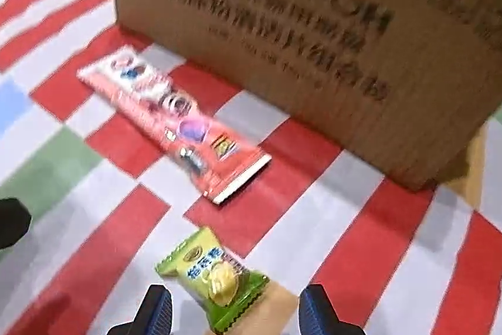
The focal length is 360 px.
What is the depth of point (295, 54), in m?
0.17
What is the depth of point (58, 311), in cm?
14.8
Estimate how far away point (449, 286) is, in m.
0.18
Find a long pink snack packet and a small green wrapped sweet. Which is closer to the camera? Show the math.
Long pink snack packet: pixel (175, 121), depth: about 19.1 cm
Small green wrapped sweet: pixel (216, 280), depth: about 14.9 cm
Comparison: 14.9 < 19.1
Answer: small green wrapped sweet
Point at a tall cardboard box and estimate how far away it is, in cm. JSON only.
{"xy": [324, 10], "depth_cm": 14.3}
